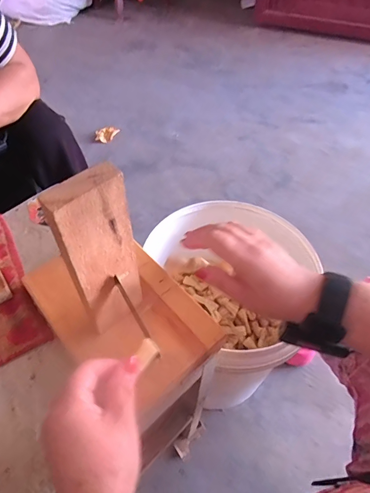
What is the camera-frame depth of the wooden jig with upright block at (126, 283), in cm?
33.1
